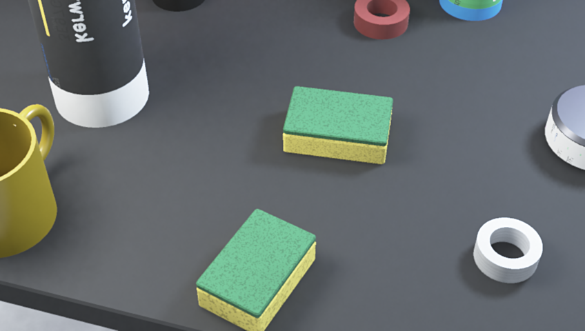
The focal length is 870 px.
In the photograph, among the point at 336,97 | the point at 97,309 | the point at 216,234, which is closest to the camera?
the point at 97,309

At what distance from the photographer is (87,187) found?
0.746m

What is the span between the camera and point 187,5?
915 mm

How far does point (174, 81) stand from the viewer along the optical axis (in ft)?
2.761

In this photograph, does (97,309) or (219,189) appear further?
(219,189)

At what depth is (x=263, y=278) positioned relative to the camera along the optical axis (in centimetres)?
64.4

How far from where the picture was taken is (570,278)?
683 mm

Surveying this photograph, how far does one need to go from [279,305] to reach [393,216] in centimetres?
13.4

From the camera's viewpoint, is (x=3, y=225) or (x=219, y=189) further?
(x=219, y=189)

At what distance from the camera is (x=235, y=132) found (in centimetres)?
79.3

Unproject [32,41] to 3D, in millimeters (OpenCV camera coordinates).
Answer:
(-265, -126, 882)

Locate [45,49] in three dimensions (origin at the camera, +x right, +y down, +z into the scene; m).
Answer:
(-0.214, -0.100, 0.748)

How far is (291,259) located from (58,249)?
7.62 inches

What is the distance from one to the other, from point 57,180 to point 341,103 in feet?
0.847

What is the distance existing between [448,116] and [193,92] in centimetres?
24.3

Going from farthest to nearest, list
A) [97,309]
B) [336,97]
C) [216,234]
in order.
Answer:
[336,97], [216,234], [97,309]

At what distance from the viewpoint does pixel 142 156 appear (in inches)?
30.39

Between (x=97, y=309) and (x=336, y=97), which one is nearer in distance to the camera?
(x=97, y=309)

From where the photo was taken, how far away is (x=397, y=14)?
885 mm

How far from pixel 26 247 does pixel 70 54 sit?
0.547ft

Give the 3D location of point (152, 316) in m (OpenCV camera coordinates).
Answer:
(-0.106, 0.115, 0.656)

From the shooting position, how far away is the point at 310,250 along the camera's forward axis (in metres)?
0.672

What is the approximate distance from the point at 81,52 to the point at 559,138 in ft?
1.376
